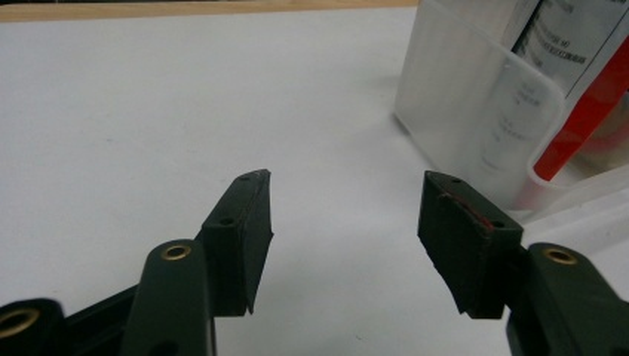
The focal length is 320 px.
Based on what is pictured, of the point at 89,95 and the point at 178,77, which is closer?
the point at 89,95

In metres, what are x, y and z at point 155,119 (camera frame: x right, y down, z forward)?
(-0.111, -0.041, 0.223)

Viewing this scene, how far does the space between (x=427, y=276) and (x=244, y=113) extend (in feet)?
0.545

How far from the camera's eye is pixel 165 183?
7.40 inches

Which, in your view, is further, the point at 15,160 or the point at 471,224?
the point at 15,160

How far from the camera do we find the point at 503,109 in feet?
0.519

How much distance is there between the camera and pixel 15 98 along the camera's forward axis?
22.0 centimetres

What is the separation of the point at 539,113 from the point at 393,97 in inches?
5.82

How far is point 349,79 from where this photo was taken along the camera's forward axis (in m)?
0.291

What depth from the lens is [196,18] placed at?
1.089 ft

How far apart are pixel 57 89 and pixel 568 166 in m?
0.383

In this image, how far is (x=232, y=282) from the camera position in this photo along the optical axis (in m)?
0.073

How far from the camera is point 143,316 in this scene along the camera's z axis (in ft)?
0.168

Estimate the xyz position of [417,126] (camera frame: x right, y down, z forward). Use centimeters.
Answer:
(7.3, -3.7, 23.0)

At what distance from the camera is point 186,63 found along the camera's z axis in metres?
0.274

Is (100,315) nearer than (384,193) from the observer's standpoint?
Yes

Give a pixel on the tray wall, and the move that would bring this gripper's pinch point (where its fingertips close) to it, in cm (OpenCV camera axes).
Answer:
(459, 111), offset (7.4, -4.6, 7.3)

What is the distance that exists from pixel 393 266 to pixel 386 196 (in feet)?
0.157
